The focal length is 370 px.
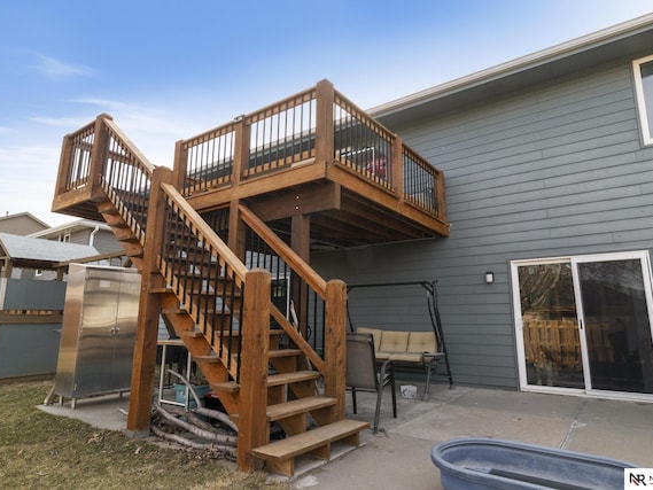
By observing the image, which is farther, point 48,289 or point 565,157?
point 48,289

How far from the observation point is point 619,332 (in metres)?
4.53

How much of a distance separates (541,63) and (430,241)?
10.1 ft

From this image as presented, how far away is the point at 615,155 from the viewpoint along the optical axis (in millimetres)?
4867

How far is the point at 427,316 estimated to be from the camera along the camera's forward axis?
245 inches

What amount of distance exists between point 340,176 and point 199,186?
221 centimetres

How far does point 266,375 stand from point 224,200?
2603 millimetres

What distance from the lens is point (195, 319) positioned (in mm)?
3241

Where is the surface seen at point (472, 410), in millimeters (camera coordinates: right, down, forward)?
(1683, 1903, 4207)

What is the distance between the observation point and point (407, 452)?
289cm

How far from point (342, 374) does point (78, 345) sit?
3.76 m

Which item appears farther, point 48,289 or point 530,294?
point 48,289

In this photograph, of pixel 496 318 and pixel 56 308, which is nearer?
pixel 496 318

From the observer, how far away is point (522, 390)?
514cm

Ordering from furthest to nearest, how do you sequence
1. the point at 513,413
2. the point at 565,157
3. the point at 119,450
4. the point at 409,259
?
1. the point at 409,259
2. the point at 565,157
3. the point at 513,413
4. the point at 119,450

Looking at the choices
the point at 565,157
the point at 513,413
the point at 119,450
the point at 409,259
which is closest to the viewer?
the point at 119,450

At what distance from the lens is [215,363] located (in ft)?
10.2

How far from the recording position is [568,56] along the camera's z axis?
5035 millimetres

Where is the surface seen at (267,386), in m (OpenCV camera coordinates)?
(-0.44, 1.06, 2.81)

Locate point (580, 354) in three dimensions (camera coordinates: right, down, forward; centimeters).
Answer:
(335, 144, 477)

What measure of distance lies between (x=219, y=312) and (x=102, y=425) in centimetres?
186

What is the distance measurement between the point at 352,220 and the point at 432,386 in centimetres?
291

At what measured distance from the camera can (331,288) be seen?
11.1 feet
